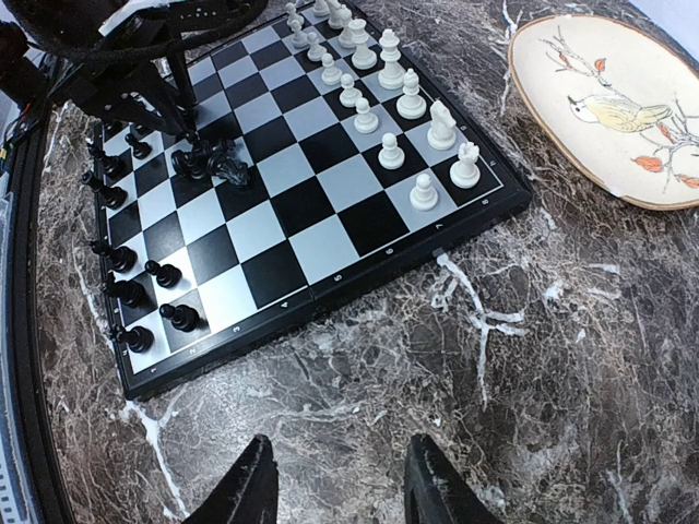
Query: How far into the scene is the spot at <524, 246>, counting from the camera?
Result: It's 20.6 cm away.
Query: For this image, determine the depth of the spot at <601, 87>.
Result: About 22.2 cm from the camera.
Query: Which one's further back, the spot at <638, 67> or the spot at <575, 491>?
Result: Looks like the spot at <638, 67>.
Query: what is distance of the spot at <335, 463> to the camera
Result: I'd say 18.5 cm.
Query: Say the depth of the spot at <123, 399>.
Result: 22.1 cm, roughly.
